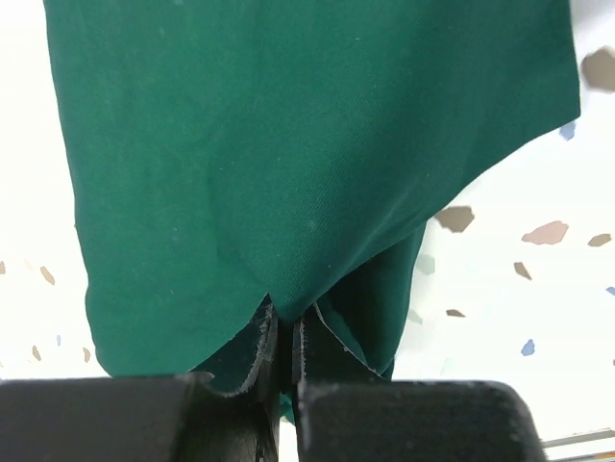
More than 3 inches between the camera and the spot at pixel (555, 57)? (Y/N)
Y
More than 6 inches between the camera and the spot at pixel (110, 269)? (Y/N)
Y
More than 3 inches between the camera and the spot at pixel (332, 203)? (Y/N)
Y
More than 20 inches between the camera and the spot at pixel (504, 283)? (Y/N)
N
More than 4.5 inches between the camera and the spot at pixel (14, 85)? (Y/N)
Y
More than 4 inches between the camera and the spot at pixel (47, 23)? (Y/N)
Y
